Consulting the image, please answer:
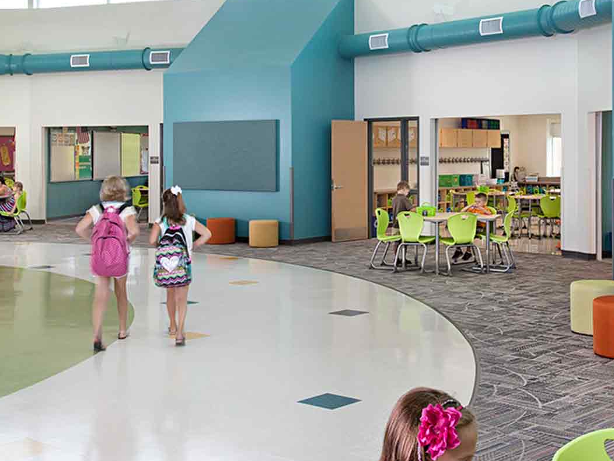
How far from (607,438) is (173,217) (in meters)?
4.90

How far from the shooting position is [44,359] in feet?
21.8

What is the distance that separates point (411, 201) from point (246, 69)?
3429 millimetres

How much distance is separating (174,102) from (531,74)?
6244 mm

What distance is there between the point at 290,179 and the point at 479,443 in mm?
10072

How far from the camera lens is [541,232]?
1715 centimetres

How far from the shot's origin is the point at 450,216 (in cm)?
1084

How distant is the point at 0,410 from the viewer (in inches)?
209

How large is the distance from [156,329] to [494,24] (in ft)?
23.3

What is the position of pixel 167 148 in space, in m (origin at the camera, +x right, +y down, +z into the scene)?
(-2.41, -1.44, 16.02)

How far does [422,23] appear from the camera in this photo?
14109 millimetres

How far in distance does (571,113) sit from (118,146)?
12816 mm

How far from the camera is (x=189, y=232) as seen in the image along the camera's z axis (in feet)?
23.4

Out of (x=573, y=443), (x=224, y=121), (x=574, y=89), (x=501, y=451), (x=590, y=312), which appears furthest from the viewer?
(x=224, y=121)

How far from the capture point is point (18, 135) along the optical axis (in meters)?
18.5

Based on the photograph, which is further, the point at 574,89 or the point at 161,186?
the point at 161,186

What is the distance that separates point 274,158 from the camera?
14.5 metres

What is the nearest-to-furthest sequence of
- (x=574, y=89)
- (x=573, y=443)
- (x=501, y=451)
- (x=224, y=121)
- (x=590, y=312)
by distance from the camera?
(x=573, y=443), (x=501, y=451), (x=590, y=312), (x=574, y=89), (x=224, y=121)

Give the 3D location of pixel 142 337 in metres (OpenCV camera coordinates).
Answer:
(-1.29, 0.83, 7.36)

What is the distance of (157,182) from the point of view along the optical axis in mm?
17441

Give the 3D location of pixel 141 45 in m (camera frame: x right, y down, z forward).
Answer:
(-3.13, -3.52, 17.48)

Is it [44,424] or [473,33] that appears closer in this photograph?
[44,424]
